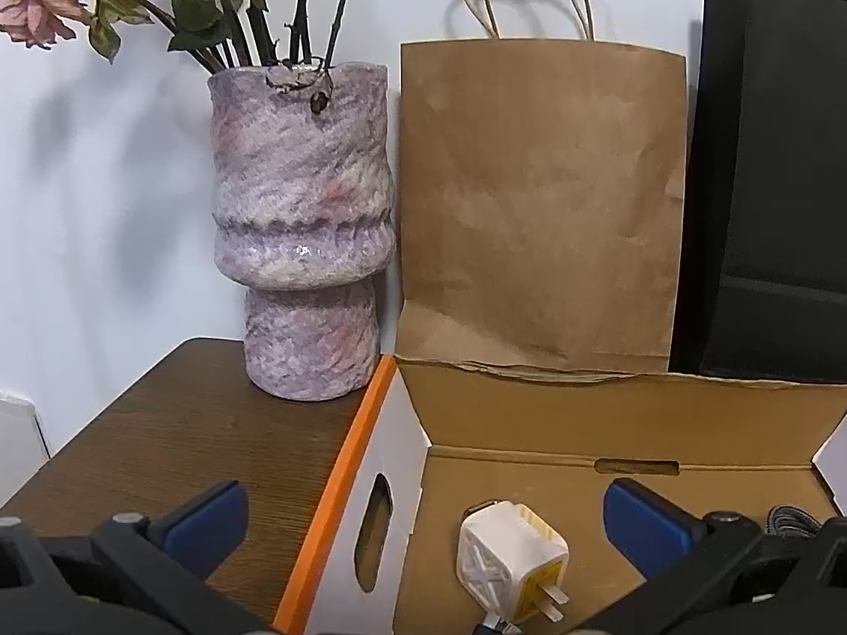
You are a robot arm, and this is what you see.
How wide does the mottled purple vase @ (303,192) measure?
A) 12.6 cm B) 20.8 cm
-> A)
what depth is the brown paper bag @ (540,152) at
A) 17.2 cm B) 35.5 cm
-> B)
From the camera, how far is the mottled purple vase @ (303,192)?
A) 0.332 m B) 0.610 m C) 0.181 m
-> A)
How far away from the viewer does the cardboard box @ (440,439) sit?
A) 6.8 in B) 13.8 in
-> B)
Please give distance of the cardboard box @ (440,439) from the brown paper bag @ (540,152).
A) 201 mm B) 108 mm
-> A)
